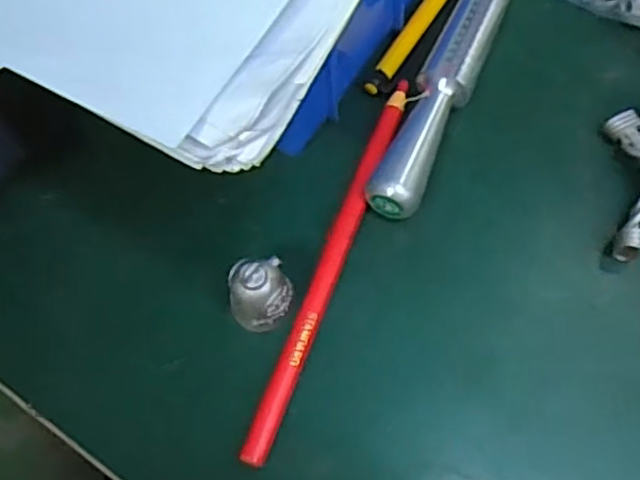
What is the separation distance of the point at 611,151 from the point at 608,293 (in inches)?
2.51

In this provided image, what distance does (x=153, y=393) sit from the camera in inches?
10.48

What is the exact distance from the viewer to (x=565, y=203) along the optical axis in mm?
282

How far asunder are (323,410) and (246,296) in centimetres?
5.2

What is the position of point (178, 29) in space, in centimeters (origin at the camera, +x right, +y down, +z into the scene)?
(-4.2, -6.2, 20.5)

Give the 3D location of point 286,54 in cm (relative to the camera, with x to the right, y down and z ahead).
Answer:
(-1.0, -5.5, 20.4)

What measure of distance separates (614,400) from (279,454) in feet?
0.413

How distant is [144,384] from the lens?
0.268 m

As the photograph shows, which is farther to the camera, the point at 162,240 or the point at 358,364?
the point at 162,240

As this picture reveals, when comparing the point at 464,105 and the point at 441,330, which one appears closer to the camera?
the point at 441,330

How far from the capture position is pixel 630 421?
251mm

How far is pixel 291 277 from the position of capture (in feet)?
0.894

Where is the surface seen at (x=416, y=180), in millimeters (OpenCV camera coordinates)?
(38, -24, 271)

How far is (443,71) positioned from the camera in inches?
11.22

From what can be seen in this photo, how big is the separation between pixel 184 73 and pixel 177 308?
0.116 metres

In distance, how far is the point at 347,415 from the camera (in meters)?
0.258

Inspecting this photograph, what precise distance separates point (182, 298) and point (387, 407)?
0.094 m

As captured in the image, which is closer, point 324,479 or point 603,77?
point 324,479

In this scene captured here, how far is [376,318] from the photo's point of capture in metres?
0.268

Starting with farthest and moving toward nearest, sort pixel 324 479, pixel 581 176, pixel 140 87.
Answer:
pixel 581 176, pixel 324 479, pixel 140 87

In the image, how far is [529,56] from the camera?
0.310 metres

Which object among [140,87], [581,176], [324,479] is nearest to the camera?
[140,87]

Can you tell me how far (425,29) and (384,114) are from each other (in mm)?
49
